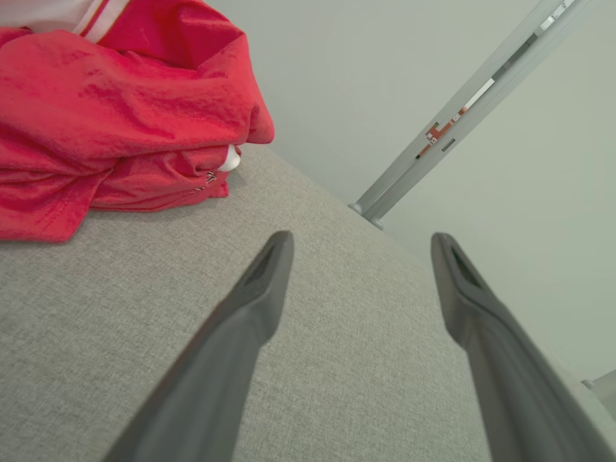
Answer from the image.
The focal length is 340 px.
between the garment located at (71, 120) and the spot at (475, 447) which is further from camera -> That's the spot at (475, 447).
The spot at (553, 211) or the spot at (10, 110): which one is farther away from the camera? -> It's the spot at (553, 211).
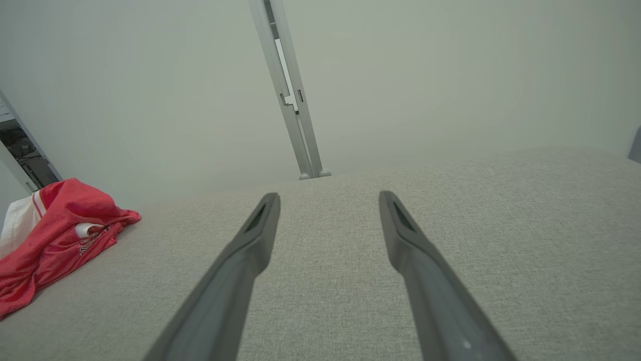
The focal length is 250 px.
between the spot at (454, 219) and the spot at (229, 224) which is further from camera -> That's the spot at (229, 224).
The garment located at (55, 235) or the spot at (122, 123): which one is farther away from the camera? -> It's the spot at (122, 123).
